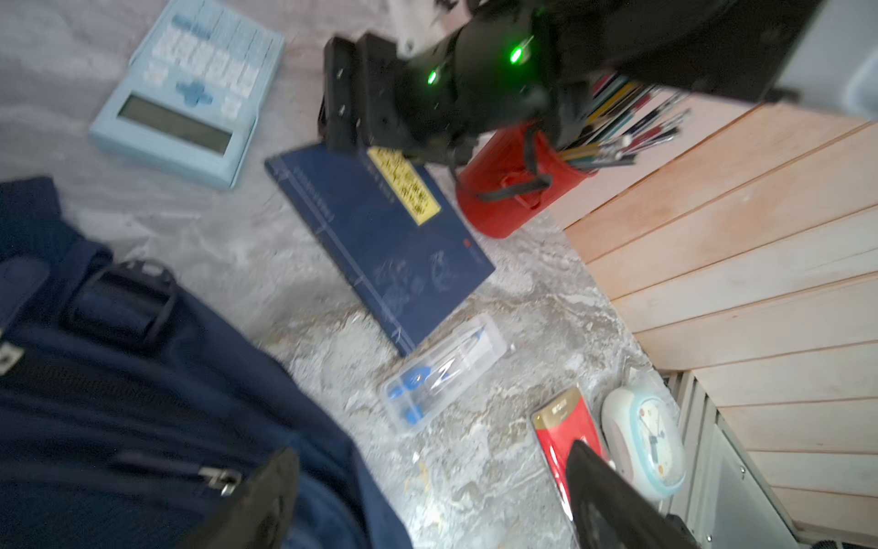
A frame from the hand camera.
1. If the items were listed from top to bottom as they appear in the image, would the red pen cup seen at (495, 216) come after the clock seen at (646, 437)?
no
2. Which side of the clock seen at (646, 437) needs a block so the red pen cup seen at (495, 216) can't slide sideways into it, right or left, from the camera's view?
left
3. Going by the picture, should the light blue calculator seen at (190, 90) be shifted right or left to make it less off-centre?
right
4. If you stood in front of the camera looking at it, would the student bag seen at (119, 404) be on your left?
no
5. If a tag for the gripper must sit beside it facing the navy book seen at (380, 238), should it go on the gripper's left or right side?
left
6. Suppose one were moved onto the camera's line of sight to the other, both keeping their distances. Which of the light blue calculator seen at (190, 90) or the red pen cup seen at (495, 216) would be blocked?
the red pen cup
